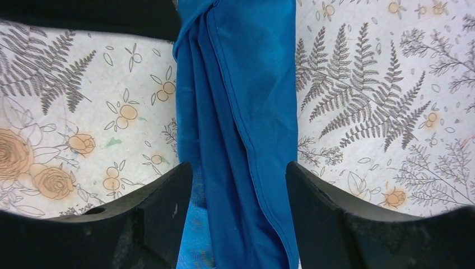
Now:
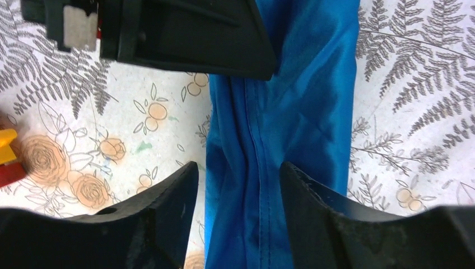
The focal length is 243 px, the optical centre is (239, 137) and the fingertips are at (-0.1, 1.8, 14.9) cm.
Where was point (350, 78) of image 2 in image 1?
[293, 95]
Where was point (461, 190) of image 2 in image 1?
[350, 176]
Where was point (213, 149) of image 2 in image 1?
[186, 148]
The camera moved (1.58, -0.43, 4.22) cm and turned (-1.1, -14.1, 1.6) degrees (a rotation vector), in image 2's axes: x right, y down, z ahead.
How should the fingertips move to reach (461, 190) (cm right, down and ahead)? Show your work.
Match in image 1: (350, 176)
Lens distortion: small, but the parallax is too slight for a reliable depth
Estimated depth: about 15.1 cm
Right of the camera: about 14.0 cm
Down from the camera: about 3.3 cm
Offset = (right, down, depth) - fingertips = (14.0, 3.3, 15.1) - (-0.1, 1.8, 14.9) = (14.1, 1.5, 0.2) cm
Is that point where the fingertips would close? no
